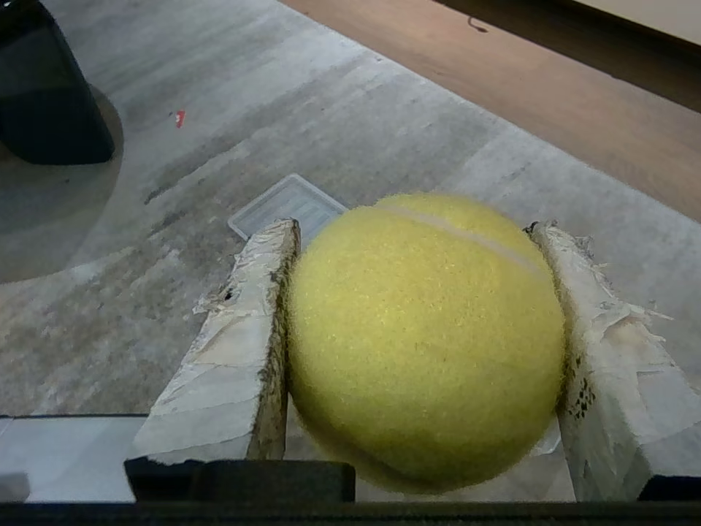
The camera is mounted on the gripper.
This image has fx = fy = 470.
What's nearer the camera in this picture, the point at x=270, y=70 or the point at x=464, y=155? The point at x=464, y=155
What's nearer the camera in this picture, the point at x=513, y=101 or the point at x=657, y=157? The point at x=657, y=157
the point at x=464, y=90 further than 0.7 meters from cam Yes
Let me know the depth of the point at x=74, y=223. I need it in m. Roughly 1.012 meters
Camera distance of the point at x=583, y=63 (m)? Roughly 1.143 meters
